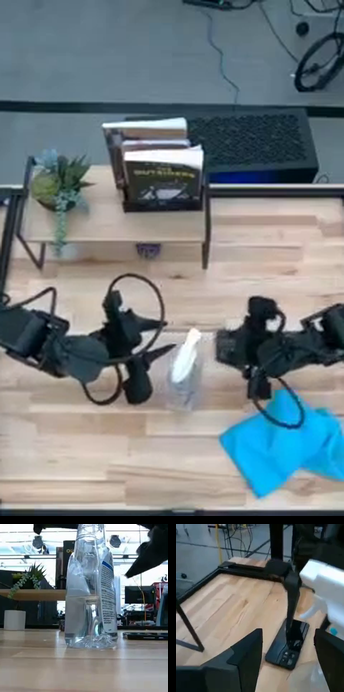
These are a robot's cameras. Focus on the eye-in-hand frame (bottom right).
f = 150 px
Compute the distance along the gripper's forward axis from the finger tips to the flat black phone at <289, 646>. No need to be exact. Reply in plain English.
The approach-axis offset between the TCP and the flat black phone at <289, 646> is 9 inches.
